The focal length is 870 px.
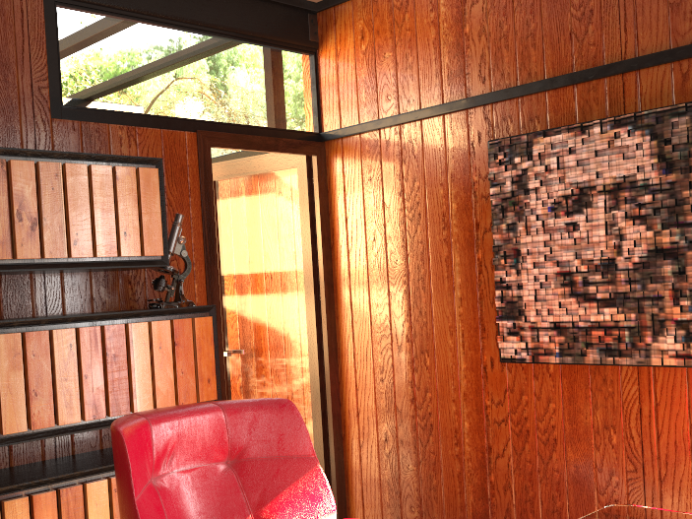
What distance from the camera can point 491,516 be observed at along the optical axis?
355 cm

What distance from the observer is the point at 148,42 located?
11.5 ft

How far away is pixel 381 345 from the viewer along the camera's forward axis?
3941 millimetres

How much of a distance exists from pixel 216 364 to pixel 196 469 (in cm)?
103

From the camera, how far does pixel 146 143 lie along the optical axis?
3.44 metres

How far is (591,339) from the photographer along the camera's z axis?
3167 mm

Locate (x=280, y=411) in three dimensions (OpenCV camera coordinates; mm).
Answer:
(-177, 408, 2325)

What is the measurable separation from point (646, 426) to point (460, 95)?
149 cm

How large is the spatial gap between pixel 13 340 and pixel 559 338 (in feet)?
6.28

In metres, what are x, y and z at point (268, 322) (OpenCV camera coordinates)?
(-0.39, 0.31, 4.32)

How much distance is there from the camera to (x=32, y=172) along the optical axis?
275 cm

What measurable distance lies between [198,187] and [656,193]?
5.79ft

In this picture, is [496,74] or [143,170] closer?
[143,170]

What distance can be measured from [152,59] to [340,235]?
118 cm

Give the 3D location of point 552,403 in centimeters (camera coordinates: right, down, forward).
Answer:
(79, 55, 335)

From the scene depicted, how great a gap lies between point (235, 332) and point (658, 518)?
2.66 meters

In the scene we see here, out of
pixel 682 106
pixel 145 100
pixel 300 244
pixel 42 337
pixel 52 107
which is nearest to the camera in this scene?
pixel 42 337

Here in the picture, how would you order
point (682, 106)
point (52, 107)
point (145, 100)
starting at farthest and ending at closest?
point (145, 100) → point (52, 107) → point (682, 106)

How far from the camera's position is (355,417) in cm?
406

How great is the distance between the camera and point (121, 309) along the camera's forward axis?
10.9 ft

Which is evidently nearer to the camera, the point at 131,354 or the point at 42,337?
the point at 42,337

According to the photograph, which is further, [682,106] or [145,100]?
[145,100]

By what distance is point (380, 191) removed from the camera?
3928 millimetres
